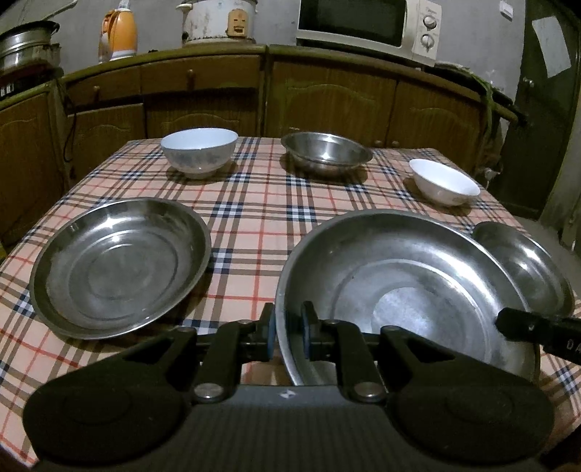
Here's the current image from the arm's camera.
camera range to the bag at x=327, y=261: not found
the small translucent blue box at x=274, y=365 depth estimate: not in frame
